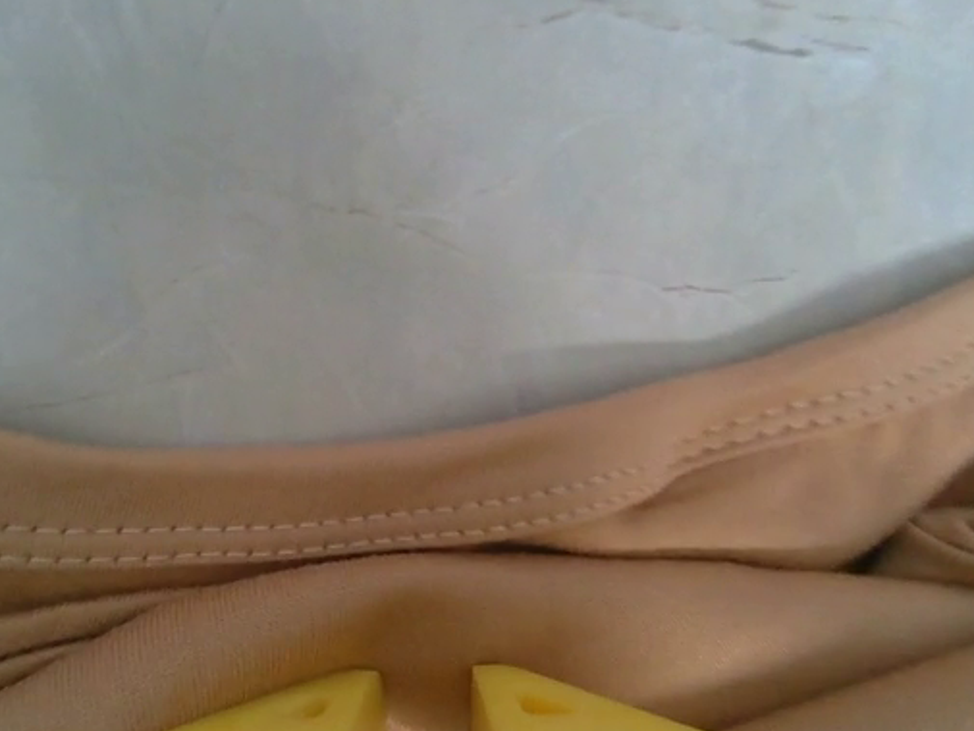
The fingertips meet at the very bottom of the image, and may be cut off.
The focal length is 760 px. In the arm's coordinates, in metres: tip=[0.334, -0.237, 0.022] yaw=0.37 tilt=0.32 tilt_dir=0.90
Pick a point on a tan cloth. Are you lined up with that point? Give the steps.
Tan cloth: at (778, 552)
Where the gripper would land: (419, 705)
Gap right in the picture ~ 0.049 m
Gap up in the picture ~ 0.014 m
Picture right, in the arm's axes = (cos(yaw), sin(yaw)) = (cos(0.37), sin(0.37)) = (0.932, 0.362)
Picture up, in the arm's axes = (-sin(yaw), cos(yaw)) = (-0.362, 0.932)
Move = gap right * picture right + gap up * picture up = 0.049 * (0.932, 0.362) + 0.014 * (-0.362, 0.932) = (0.041, 0.031) m
New position = tip + move = (0.334, -0.237) + (0.041, 0.031) = (0.375, -0.206) m
Length of the move = sqrt(0.041**2 + 0.031**2) = 0.051 m
Lined up (within 0.02 m)? 0.051 >= 0.02, so no
